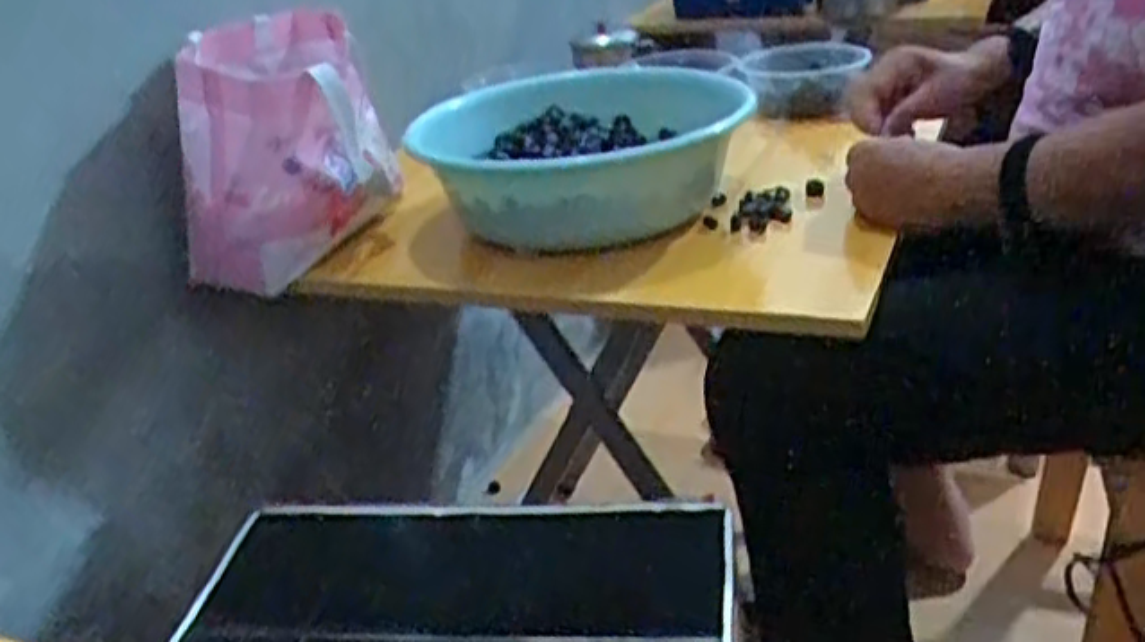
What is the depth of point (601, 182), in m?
0.97
